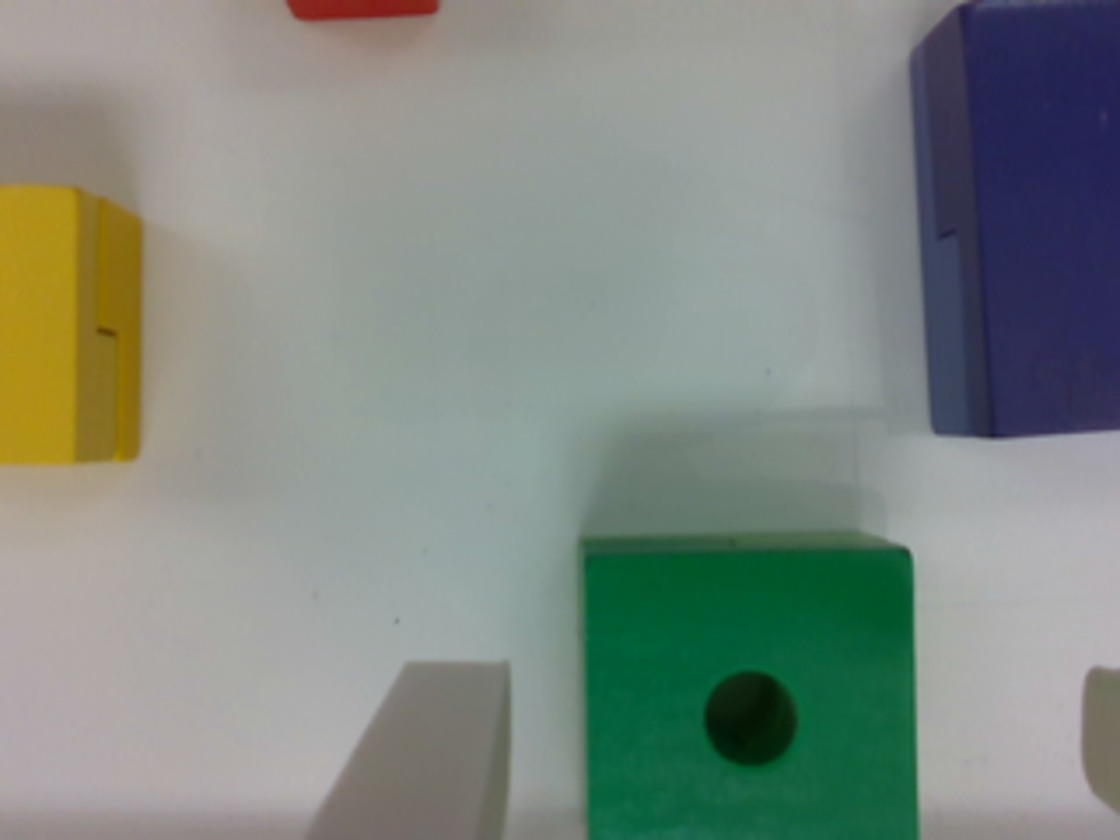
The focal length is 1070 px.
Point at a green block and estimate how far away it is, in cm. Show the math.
Position in the image: (754, 656)
Opposite edges: (589, 687), (911, 687)
Apparent span = 911 - 589 = 322 px
Real span: about 5.6 cm
Depth = focal length * real span / apparent span = 1070 * 5.6 / 322 = 18.6 cm
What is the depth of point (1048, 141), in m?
0.189
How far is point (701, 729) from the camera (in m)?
0.187
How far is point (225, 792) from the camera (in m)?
0.215
